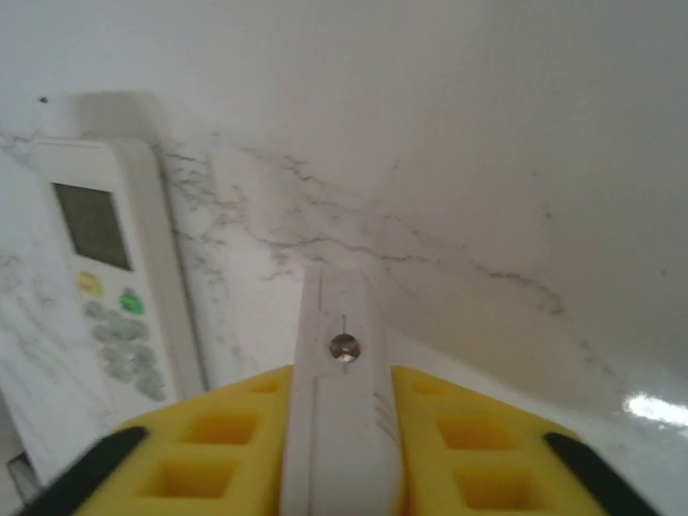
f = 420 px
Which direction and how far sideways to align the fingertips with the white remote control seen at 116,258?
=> 7.6 centimetres left, roughly.
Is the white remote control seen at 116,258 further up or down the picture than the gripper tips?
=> The white remote control seen at 116,258 is further up in the picture.
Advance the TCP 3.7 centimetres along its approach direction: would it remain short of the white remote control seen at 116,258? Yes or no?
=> yes
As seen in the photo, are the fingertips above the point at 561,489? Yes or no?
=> Yes.
